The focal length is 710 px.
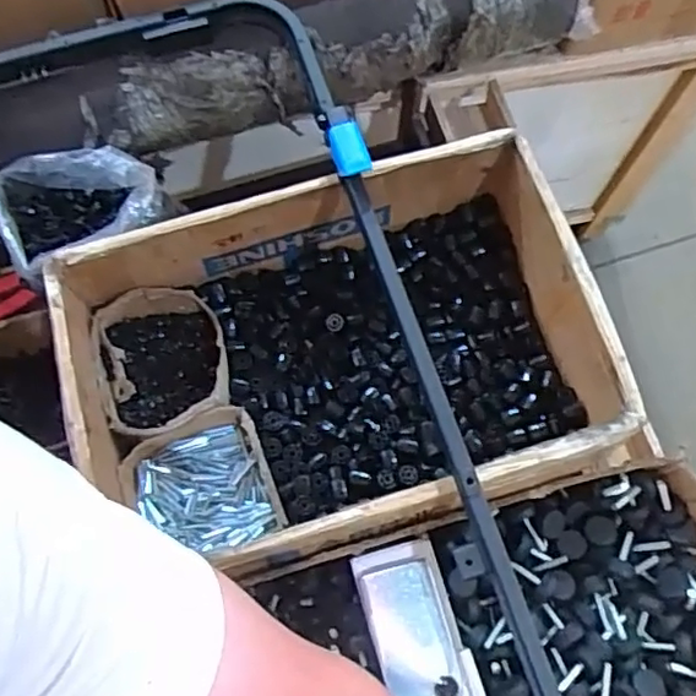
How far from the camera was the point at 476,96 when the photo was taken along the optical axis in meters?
1.099

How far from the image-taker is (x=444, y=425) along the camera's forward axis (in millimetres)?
634

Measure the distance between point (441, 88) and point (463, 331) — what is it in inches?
16.70

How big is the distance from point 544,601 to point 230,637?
0.460 metres

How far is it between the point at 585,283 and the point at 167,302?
46.1 cm

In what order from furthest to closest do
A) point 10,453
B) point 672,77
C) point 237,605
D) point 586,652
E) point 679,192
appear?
point 679,192 → point 672,77 → point 586,652 → point 237,605 → point 10,453

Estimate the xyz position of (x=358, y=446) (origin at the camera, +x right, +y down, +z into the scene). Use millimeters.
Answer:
(11, 109, 782)

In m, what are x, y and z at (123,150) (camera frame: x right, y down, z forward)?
(-0.255, -0.224, 0.804)

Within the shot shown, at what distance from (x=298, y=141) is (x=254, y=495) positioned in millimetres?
586

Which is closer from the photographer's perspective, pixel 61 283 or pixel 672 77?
pixel 61 283

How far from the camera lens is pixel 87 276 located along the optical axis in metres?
0.736

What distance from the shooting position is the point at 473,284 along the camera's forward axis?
85.5cm

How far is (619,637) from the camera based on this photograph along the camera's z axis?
0.700 m

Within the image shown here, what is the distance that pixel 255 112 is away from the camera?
0.816 meters

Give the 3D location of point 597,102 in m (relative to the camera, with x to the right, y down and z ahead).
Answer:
(0.417, -0.410, 1.185)

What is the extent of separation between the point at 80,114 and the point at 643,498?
726mm

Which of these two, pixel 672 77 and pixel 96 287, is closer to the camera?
pixel 96 287

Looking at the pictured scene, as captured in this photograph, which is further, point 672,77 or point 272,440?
point 672,77

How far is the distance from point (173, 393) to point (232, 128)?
31.7cm

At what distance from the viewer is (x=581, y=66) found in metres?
1.063

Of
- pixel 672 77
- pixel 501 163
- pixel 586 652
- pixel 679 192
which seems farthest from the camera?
pixel 679 192

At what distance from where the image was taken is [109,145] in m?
0.793

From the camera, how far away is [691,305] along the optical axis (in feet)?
5.410
